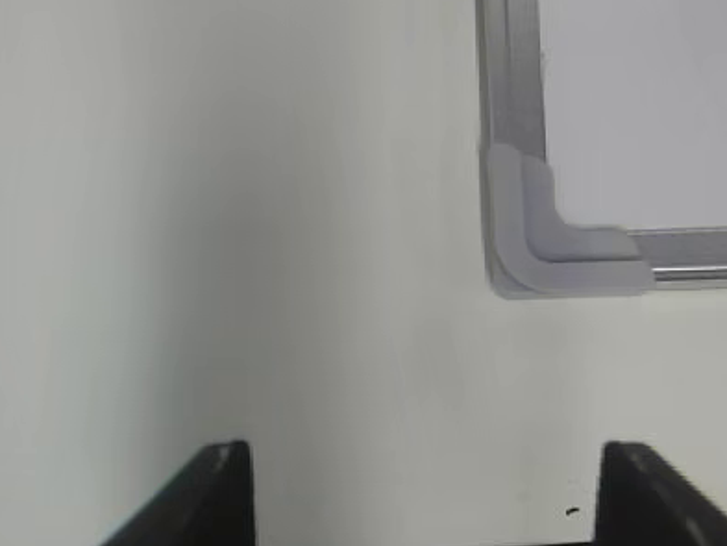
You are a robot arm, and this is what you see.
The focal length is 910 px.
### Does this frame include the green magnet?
Nope.

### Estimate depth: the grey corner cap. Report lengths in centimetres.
28.5cm.

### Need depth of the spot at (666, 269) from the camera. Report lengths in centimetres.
28.1cm.

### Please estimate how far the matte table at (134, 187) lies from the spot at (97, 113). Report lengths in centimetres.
2.9cm.

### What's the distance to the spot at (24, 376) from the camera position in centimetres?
29.6cm.

